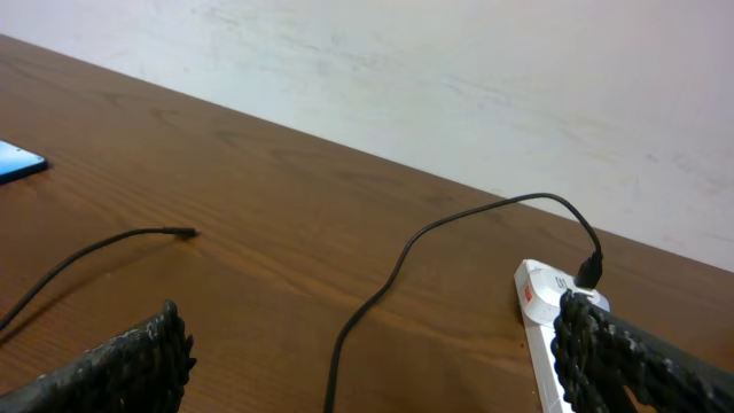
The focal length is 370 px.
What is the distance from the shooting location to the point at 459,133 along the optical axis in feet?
1.915

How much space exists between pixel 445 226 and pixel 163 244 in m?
0.315

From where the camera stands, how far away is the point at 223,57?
23.99 inches

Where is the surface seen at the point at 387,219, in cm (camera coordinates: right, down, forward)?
(2.9, 1.8, 45.3)

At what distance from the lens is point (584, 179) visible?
0.572m

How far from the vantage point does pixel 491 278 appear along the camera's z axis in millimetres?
399

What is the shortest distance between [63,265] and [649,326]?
0.547m

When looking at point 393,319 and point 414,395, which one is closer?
point 414,395

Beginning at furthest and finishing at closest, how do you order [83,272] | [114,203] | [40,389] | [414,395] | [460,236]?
1. [460,236]
2. [114,203]
3. [83,272]
4. [414,395]
5. [40,389]

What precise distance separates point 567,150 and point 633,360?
562mm

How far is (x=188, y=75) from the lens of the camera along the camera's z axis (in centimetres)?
63.8

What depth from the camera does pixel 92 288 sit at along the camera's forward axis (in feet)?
0.922

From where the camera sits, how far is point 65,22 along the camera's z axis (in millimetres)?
644

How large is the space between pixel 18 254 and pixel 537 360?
430 mm

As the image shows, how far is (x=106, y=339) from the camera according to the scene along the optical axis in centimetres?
24.9

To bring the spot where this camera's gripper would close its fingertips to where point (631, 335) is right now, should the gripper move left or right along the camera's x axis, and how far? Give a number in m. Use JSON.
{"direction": "right", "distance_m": 0.053}

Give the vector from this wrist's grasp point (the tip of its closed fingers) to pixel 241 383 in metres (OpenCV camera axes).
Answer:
(-0.080, 0.083, 0.149)

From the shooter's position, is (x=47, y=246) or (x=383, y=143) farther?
(x=383, y=143)

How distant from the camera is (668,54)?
0.477 meters

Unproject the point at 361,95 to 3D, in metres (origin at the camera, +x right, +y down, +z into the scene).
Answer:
(-0.003, -0.172, 0.588)

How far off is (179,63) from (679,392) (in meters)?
0.731

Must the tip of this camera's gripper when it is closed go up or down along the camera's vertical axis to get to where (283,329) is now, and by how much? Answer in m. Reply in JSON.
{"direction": "down", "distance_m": 0.062}

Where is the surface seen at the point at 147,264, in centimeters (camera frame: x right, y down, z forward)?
(-18.3, 5.1, 31.2)

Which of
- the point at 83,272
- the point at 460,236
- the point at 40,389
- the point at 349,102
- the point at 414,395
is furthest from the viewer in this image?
the point at 349,102

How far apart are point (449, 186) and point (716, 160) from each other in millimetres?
368

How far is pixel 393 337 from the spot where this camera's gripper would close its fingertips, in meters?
0.222

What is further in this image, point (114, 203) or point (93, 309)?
point (114, 203)
